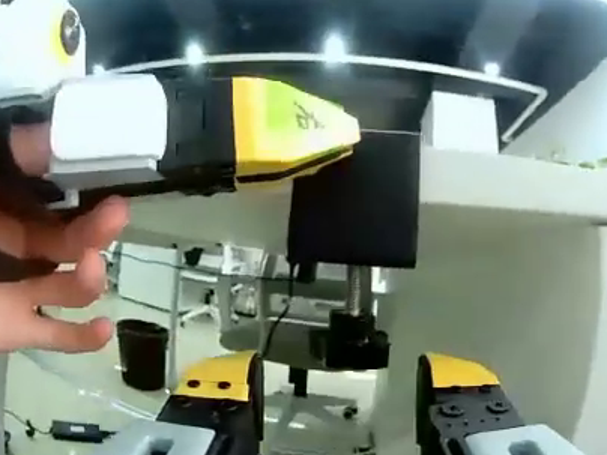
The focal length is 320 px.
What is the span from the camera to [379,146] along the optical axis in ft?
0.387

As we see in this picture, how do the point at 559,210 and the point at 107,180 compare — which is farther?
the point at 559,210

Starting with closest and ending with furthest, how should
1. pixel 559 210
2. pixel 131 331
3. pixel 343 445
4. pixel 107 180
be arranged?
pixel 107 180
pixel 559 210
pixel 343 445
pixel 131 331

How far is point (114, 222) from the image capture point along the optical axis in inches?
3.51

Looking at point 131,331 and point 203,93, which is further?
point 131,331

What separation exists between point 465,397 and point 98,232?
0.120 m

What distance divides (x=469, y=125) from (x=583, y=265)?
131.91 inches

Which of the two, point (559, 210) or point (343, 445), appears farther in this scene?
point (343, 445)

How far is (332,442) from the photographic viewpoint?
93.3 cm

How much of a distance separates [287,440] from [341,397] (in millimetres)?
377

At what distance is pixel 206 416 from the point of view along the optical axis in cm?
7.0

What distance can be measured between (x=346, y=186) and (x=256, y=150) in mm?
46

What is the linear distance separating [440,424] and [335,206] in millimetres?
83

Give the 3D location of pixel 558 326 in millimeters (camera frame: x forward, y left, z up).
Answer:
(133, -144, -62)

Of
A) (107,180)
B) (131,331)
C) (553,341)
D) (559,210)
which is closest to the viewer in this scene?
(107,180)

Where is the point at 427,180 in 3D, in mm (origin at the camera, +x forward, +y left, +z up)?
(118, -49, 18)

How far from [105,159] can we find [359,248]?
0.292 feet

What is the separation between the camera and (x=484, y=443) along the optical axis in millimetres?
48

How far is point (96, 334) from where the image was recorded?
0.112 m

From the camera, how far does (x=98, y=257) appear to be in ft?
0.303

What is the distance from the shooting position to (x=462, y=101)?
2.900 metres

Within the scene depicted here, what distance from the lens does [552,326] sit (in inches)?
5.48

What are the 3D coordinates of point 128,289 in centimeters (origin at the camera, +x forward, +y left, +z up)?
(224.4, 142.2, -51.3)
